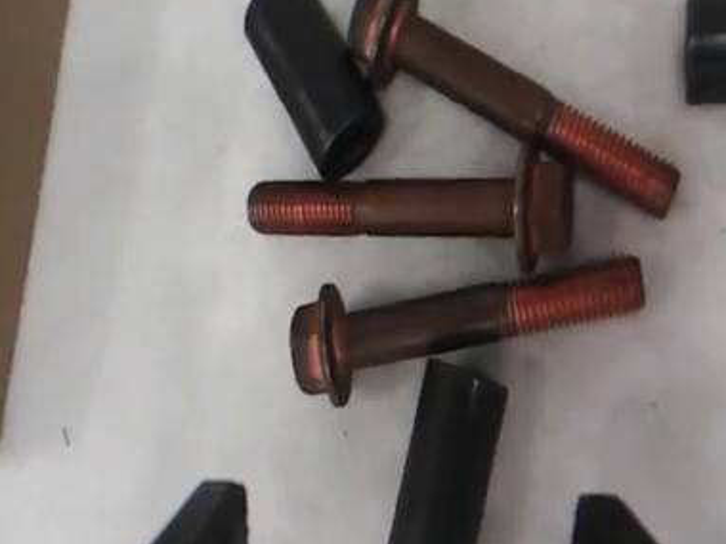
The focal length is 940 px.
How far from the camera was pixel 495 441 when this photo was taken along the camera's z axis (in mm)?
182

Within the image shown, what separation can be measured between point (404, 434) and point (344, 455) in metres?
0.013

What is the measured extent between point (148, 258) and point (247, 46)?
5.3 cm

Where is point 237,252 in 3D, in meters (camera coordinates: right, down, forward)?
(-0.028, -0.004, 0.209)

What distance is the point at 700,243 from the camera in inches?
7.17

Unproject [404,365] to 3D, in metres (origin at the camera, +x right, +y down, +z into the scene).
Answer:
(0.009, 0.020, 0.198)

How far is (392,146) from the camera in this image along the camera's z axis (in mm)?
203

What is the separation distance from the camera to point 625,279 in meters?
0.177

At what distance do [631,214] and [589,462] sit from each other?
0.164 feet

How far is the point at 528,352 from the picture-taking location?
0.189 metres

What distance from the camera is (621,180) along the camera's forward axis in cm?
17.9

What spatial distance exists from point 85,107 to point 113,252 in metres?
0.036

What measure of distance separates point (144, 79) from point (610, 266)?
114mm

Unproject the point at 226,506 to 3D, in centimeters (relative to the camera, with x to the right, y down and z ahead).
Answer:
(-1.6, 2.7, 10.8)

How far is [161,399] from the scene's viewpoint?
0.211 m

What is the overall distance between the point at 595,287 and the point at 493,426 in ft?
0.108

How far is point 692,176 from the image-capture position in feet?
0.603

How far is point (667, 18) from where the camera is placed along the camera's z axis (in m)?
0.188
